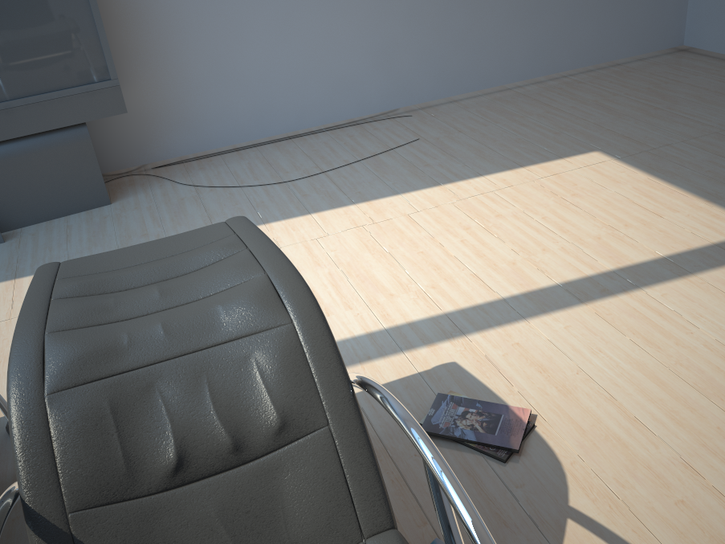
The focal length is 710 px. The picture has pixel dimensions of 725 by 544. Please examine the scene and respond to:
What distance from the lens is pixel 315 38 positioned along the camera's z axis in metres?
4.73

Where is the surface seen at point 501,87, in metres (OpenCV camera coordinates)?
(1.05, -1.40, 5.39)

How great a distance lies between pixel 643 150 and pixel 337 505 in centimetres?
329

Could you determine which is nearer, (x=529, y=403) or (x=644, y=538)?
(x=644, y=538)

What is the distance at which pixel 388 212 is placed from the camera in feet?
12.2

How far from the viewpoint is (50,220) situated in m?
4.13

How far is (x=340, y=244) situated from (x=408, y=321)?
78 centimetres

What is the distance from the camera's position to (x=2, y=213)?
401cm

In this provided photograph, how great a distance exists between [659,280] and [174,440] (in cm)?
213

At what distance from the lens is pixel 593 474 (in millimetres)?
2035

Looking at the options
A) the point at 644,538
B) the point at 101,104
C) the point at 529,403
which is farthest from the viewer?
the point at 101,104

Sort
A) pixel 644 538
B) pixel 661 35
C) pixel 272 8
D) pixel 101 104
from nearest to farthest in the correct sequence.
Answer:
pixel 644 538
pixel 101 104
pixel 272 8
pixel 661 35

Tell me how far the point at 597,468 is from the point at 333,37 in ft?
11.7

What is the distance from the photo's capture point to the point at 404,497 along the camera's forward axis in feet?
6.69

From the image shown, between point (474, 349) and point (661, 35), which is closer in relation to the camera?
point (474, 349)

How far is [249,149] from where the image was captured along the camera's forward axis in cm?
486

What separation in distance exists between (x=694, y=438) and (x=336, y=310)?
1417mm

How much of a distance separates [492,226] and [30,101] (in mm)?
2568

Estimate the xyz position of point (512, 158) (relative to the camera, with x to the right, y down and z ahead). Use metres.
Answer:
(0.88, -0.67, 4.19)

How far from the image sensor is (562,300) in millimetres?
2831

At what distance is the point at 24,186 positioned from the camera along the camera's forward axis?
13.2 feet

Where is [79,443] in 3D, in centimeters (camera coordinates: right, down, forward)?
(-58, 35, 147)

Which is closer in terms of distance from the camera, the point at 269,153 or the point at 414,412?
the point at 414,412
